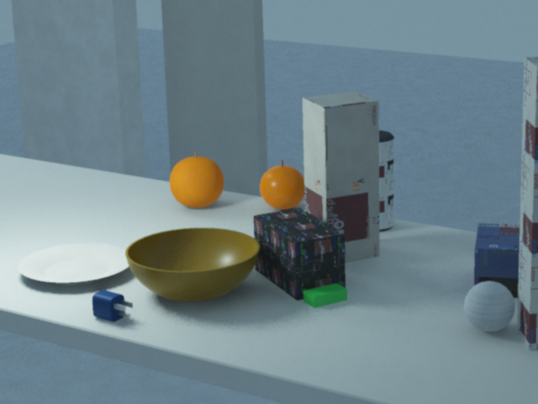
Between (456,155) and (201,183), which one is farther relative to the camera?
(456,155)

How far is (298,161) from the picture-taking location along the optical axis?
4.837 metres

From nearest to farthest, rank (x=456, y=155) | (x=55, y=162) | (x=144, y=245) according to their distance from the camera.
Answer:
(x=144, y=245) → (x=55, y=162) → (x=456, y=155)

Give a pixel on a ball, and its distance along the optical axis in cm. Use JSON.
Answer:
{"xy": [489, 306], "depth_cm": 148.6}

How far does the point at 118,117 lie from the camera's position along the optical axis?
3812 millimetres

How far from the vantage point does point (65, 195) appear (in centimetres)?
207.7

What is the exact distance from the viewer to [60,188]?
211.7cm

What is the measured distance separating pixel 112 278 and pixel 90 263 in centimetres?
5.7

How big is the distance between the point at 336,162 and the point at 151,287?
0.949ft

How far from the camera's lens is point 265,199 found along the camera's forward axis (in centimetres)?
196.3

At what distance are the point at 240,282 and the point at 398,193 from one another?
9.324 ft

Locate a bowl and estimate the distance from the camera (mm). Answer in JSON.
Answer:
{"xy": [192, 257], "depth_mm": 1722}

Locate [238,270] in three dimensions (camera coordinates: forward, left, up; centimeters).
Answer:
(159.8, 3.7, -8.2)

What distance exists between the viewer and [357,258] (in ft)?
5.759

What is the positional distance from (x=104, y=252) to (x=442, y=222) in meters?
2.453

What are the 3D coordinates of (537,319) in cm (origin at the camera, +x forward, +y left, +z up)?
(145.4, -29.1, -12.7)

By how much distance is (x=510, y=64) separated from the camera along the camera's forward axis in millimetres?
6342

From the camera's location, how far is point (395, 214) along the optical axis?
4.213 m

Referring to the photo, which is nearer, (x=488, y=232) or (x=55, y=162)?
(x=488, y=232)
